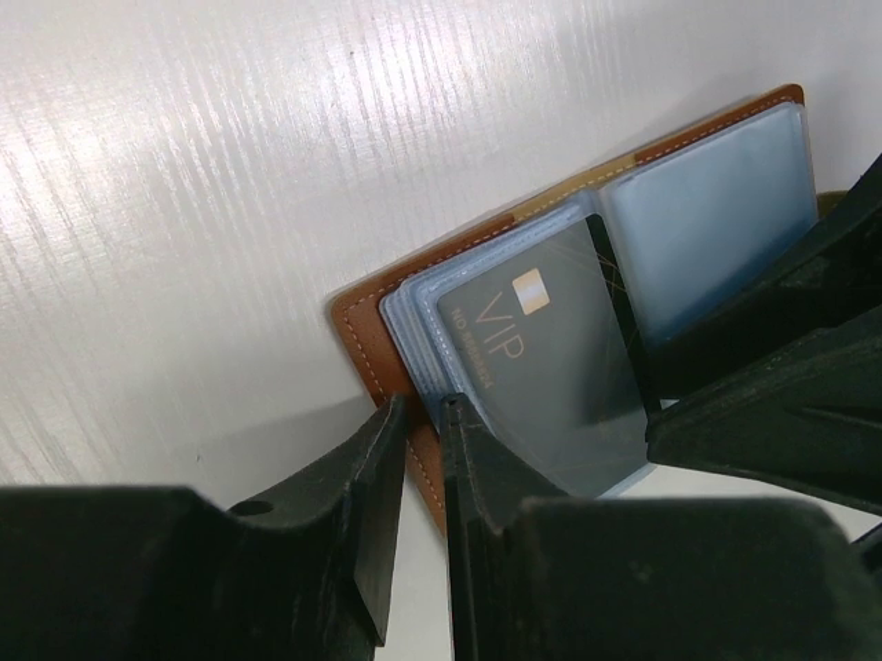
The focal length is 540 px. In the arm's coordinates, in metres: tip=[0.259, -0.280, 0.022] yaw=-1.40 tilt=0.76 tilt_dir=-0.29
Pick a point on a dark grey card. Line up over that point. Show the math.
Dark grey card: at (531, 324)
Spot straight below the gripper: (418, 402)
Offset right in the picture ≈ 0.032 m
Offset up in the picture ≈ 0.021 m
Picture right, in the arm's axes = (cos(yaw), sin(yaw)) = (cos(-1.40), sin(-1.40)) = (0.170, -0.985)
Picture up, in the arm's axes = (-sin(yaw), cos(yaw)) = (0.985, 0.170)
Move = offset right · picture right + offset up · picture up = 0.032 · (0.170, -0.985) + 0.021 · (0.985, 0.170) = (0.026, -0.028) m
New position = tip + move = (0.259, -0.280) + (0.026, -0.028) = (0.285, -0.308) m
Length of the move = √(0.026² + (-0.028)²) = 0.038 m
Lined up already (within 0.02 m)? 0.038 ≥ 0.02, so no
